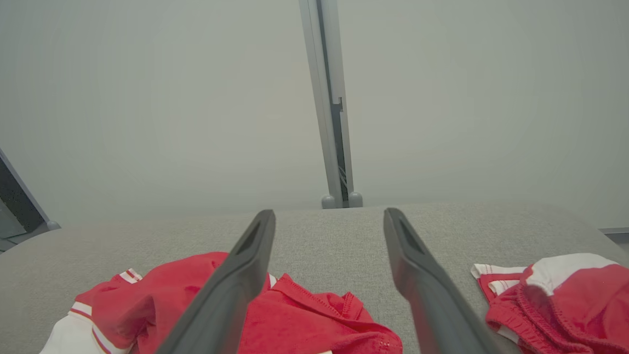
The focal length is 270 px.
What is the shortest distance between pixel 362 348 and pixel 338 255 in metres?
0.157

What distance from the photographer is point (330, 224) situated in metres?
0.424

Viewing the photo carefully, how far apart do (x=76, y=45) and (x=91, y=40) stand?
0.045 metres

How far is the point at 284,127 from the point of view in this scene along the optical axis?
69.8 centimetres

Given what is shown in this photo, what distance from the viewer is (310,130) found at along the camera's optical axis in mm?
693

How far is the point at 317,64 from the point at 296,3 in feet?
0.413

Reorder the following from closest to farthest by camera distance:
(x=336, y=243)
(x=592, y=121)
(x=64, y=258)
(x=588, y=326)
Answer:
(x=588, y=326) → (x=336, y=243) → (x=64, y=258) → (x=592, y=121)

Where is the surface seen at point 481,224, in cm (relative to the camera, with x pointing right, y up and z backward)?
(23.7, -6.7, -36.9)

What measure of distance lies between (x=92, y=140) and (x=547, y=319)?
1.016m

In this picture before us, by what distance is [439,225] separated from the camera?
1.242 ft

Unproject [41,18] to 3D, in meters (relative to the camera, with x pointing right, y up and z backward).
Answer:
(-0.642, 0.373, -0.645)

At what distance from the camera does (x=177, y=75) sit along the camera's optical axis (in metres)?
0.672

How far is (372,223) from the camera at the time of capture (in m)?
0.411

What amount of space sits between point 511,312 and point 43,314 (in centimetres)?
52.2

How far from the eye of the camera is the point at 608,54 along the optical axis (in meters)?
0.521

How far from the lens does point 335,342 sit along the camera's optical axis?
183 mm

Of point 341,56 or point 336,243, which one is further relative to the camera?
point 341,56

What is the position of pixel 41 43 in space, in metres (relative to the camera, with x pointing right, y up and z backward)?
(-0.666, 0.327, -0.669)

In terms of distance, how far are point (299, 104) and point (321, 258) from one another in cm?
43.3

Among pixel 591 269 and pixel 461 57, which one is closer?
pixel 591 269

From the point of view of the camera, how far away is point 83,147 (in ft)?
2.579

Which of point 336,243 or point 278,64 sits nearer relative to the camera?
point 336,243

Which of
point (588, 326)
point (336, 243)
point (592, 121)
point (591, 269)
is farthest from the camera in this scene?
point (592, 121)
